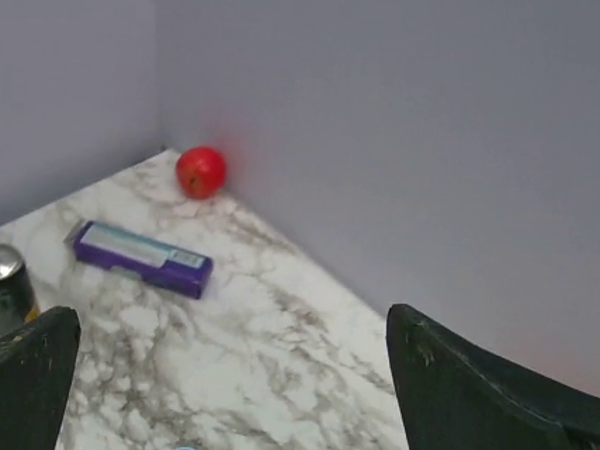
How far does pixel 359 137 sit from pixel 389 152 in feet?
0.147

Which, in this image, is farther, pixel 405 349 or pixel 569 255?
pixel 569 255

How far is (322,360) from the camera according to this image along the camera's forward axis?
703 mm

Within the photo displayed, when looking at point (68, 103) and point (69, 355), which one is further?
point (68, 103)

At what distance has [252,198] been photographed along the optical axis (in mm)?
870

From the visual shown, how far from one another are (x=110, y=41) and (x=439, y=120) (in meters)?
0.500

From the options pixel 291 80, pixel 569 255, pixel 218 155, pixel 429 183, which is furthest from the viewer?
pixel 218 155

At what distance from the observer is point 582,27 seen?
44.9 cm

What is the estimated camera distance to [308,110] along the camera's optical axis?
2.279ft

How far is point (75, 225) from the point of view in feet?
2.624

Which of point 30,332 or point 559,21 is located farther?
point 559,21

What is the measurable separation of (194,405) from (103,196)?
388 millimetres

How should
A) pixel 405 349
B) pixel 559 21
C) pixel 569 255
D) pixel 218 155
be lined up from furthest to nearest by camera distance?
pixel 218 155 > pixel 569 255 > pixel 559 21 > pixel 405 349

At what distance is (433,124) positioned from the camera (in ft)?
1.900

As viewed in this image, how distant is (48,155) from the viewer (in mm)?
822

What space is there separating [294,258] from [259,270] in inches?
2.33

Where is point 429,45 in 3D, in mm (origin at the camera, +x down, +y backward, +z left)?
(-170, -544, -122)

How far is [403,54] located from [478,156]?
126 mm

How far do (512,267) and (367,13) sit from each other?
0.300 metres

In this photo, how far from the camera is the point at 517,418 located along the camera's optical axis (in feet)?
0.255

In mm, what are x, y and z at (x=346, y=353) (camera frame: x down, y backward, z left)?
(166, -716, -59)

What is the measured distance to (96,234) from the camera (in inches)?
29.23

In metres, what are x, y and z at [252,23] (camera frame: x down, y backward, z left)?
(-0.252, -0.695, 0.061)
